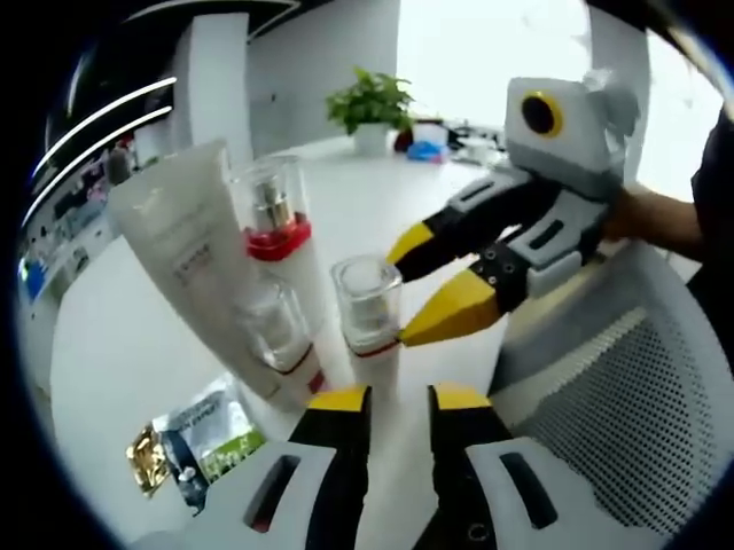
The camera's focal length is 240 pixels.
| closer to viewer the white tube at <184, 245> vs the potted plant at <369, 103> | white tube |
| the point at <568, 194> distance to camera (centimetres) | 10.5 |
| distance from the potted plant at <369, 103> to the tall bottle at <275, 228> (centimetres) | 82.3 |
| the tall bottle at <275, 228> distance from viewpoint (centimetres) | 11.6 |
| the point at <310, 285> depth (centimetres) | 14.7 |
| depth of the point at <272, 218> (centimetres) | 11.3 |
